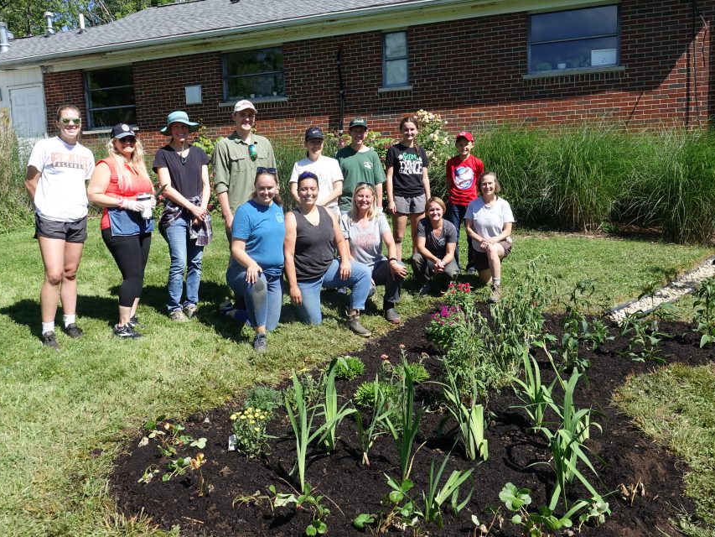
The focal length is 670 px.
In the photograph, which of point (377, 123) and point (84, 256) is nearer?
point (84, 256)

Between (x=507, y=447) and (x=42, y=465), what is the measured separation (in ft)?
7.52

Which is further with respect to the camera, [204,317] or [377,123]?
[377,123]

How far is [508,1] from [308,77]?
4.29m

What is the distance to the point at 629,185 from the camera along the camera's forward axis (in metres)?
8.91

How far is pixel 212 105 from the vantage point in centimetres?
1514

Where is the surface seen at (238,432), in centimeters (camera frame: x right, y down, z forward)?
(-59, 81, 327)

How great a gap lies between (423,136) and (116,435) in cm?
861

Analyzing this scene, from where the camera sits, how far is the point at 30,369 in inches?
170

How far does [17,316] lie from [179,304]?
1.41 metres

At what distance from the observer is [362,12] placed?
12.9m

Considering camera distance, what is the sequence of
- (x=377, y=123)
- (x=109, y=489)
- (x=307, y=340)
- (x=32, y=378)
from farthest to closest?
(x=377, y=123) → (x=307, y=340) → (x=32, y=378) → (x=109, y=489)

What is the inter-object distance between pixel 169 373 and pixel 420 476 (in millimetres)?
1998

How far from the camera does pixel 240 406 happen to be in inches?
152

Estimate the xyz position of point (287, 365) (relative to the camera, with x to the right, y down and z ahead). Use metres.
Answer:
(-0.48, 0.67, 4.62)

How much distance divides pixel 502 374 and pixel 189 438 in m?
1.86

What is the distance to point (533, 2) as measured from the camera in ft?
39.9

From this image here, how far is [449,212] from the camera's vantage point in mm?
7216

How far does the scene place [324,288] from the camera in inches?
224

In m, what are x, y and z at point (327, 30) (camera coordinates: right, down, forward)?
(-0.63, -4.89, 13.77)

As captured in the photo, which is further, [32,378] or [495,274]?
[495,274]

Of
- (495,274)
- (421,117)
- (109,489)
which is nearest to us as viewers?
(109,489)

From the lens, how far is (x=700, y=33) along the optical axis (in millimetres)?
11316
